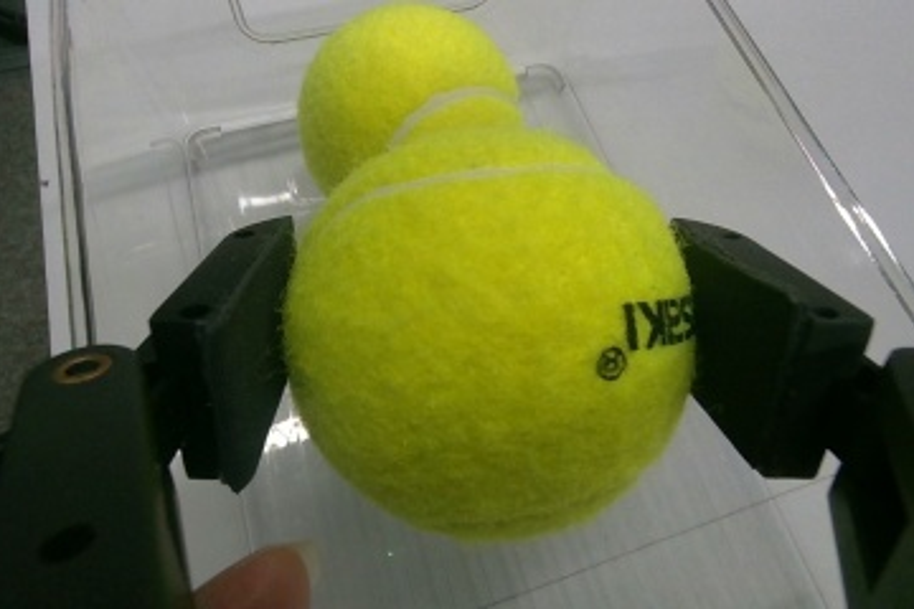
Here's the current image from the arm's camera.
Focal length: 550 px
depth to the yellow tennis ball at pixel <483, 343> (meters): 0.074
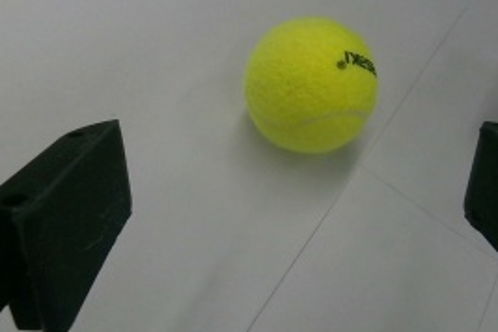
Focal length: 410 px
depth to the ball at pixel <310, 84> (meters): 0.175
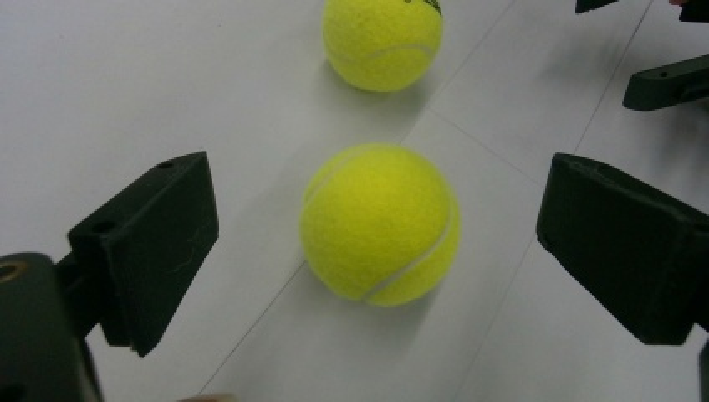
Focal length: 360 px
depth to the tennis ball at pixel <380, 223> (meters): 0.124
